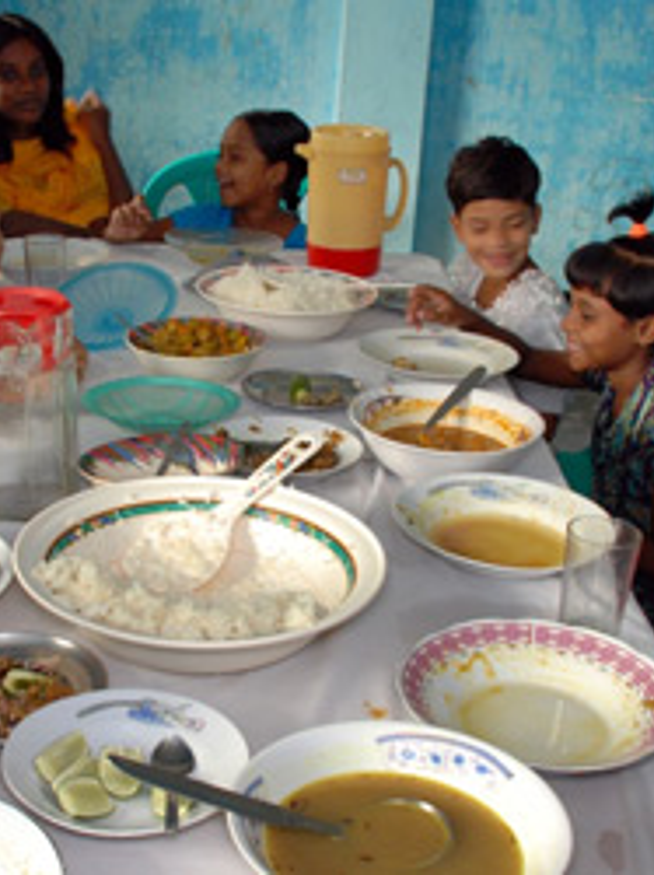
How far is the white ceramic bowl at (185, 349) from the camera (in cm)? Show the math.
Opposite edges: (125, 336), (257, 353)
Physical span across the line of sight ~ 25.7 cm
Apparent span = sqrt((257 - 125)**2 + (353 - 336)**2) = 133 px
Focal length ~ 1160 px
Distance from the camera = focal length * physical span / apparent span = 1160 * 25.7 / 133 = 224.2 cm
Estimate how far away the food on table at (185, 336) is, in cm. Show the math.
Opposite edges: (130, 337), (254, 336)
Physical span across the line of sight ~ 25.2 cm
Apparent span = sqrt((254 - 130)**2 + (337 - 336)**2) = 124 px
Distance from the camera = focal length * physical span / apparent span = 1160 * 25.2 / 124 = 235.7 cm
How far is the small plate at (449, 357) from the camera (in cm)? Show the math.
Opposite edges: (361, 352), (519, 356)
Physical span across the line of sight ~ 34.2 cm
Apparent span = sqrt((519 - 361)**2 + (356 - 352)**2) = 158 px
Distance from the camera = focal length * physical span / apparent span = 1160 * 34.2 / 158 = 251.1 cm
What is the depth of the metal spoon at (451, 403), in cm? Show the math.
Opposite edges: (423, 429), (486, 367)
Physical span across the line of sight ~ 16.0 cm
Apparent span = sqrt((486 - 423)**2 + (429 - 367)**2) = 88 px
Distance from the camera = focal length * physical span / apparent span = 1160 * 16.0 / 88 = 210.9 cm
